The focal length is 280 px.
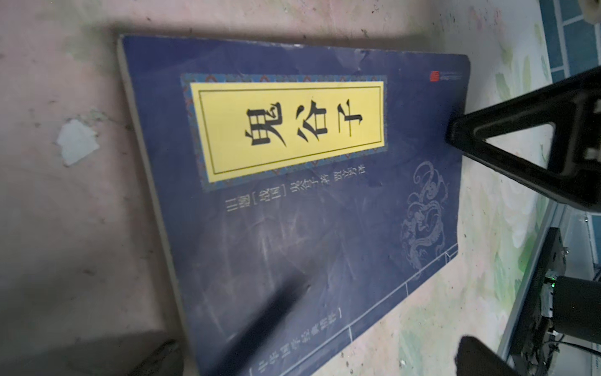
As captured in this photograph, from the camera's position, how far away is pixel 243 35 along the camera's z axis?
11.9 cm

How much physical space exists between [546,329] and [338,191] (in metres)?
0.350

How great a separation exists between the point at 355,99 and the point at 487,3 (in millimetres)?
249

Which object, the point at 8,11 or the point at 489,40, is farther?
the point at 489,40

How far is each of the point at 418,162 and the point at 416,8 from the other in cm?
10.9

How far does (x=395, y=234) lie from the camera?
0.156 metres

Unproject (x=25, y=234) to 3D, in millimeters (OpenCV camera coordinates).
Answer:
(-74, 12, 81)

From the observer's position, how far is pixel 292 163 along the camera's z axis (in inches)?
4.49

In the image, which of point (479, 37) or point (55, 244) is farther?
point (479, 37)

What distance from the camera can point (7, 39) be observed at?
80mm

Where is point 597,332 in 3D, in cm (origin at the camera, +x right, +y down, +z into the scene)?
(30.2, 13.6, 26.5)

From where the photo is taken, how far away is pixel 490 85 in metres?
0.266

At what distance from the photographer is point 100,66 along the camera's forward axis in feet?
0.300

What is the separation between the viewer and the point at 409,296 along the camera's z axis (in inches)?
7.13

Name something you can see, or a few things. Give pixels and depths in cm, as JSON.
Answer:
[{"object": "book", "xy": [297, 196], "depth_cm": 11.6}]

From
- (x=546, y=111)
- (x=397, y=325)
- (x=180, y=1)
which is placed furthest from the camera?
(x=397, y=325)

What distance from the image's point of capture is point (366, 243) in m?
0.142

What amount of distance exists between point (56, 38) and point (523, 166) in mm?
207
